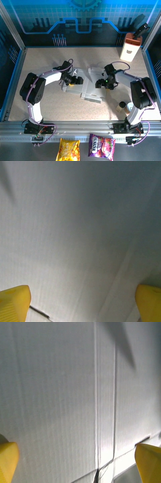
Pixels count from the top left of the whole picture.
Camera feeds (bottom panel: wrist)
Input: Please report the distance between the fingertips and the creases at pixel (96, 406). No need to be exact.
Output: 56 mm
